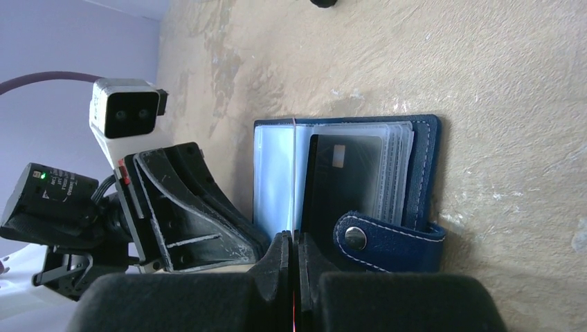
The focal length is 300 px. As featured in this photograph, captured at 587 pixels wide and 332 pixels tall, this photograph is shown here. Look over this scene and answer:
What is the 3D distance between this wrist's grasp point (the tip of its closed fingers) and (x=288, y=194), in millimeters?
42

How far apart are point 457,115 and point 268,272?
89 millimetres

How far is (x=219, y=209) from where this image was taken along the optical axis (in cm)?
23.0

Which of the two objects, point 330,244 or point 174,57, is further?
point 174,57

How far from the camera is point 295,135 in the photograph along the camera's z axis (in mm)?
182

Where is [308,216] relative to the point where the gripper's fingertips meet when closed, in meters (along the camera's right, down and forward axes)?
(0.007, 0.000, 0.022)

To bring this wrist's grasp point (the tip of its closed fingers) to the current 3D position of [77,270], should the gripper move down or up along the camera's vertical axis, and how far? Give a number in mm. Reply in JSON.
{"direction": "down", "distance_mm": 75}

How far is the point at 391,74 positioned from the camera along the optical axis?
14.1cm

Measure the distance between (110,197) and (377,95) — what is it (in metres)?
0.27

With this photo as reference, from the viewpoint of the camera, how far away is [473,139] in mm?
108

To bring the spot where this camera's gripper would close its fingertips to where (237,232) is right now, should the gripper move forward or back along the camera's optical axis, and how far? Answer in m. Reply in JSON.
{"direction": "forward", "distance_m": 0.065}

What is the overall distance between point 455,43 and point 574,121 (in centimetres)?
5.0

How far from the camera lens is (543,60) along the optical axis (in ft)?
0.30

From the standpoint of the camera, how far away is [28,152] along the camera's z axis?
704 mm

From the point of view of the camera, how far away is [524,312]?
0.09 metres

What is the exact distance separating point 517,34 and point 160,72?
32.67 inches

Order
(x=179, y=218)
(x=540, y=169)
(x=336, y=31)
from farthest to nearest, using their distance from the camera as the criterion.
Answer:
(x=179, y=218) > (x=336, y=31) > (x=540, y=169)

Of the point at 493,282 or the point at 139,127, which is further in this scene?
the point at 139,127

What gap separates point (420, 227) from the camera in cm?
11.8

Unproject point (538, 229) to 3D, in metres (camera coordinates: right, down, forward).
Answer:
(0.073, 0.018, 0.090)

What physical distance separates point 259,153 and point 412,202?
124 mm

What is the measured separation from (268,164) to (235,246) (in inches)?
2.51

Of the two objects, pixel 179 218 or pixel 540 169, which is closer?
pixel 540 169

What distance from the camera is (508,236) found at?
0.318ft

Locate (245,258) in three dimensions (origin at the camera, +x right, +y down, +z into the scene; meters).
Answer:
(-0.038, 0.062, 0.210)

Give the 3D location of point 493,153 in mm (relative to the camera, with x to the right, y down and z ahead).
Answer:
(67, -6, 102)

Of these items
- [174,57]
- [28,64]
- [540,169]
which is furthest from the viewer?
[28,64]
